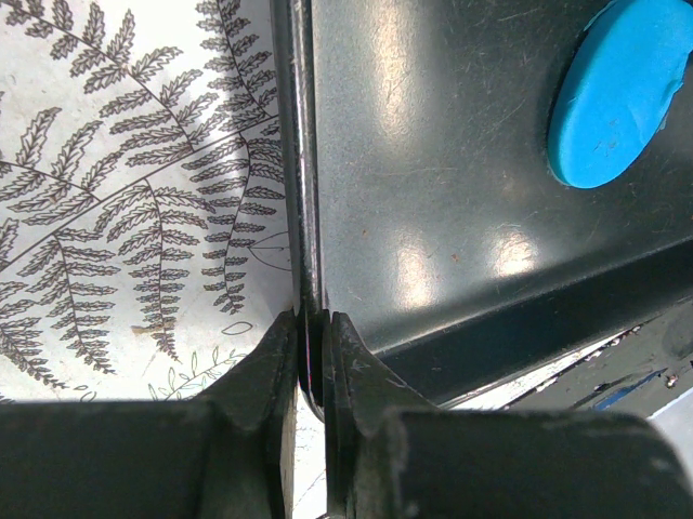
Estimate how far from the lens pixel (x=525, y=211) is.
(a) 3.4 in
(b) 7.0 in
(c) 4.9 in

b

i need the depth for pixel (x=540, y=387)
(a) 3.7 in
(b) 5.1 in
(c) 10.1 in
(d) 7.2 in

c

Pixel (x=357, y=23) or pixel (x=368, y=191), which one's closer?
(a) pixel (x=357, y=23)
(b) pixel (x=368, y=191)

a

